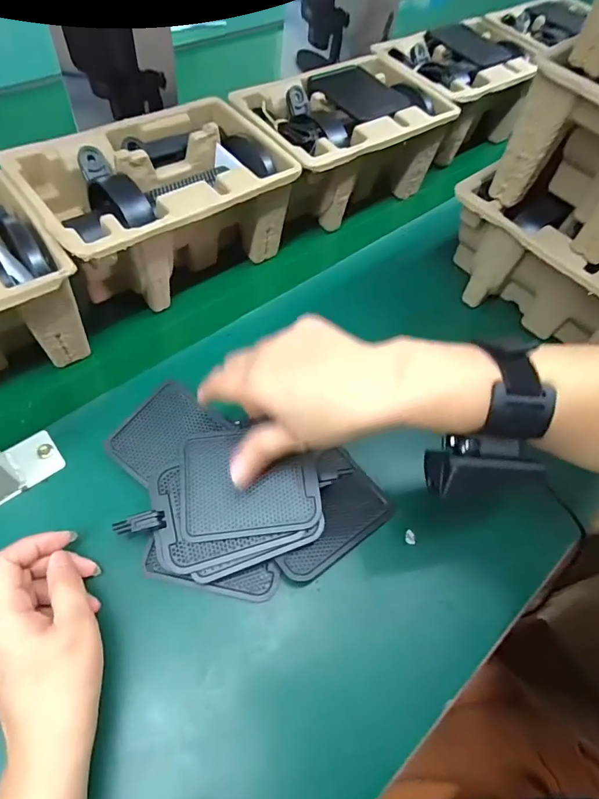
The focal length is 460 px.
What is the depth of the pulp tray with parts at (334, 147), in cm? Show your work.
Edges: (292, 188), (458, 112)
Actual span ≈ 21.7 cm
Span in the image = √((458 - 292)² + (188 - 112)²) = 183 px
Distance = focal length × actual span / span in the image = 460 × 21.7 / 183 = 54.5 cm
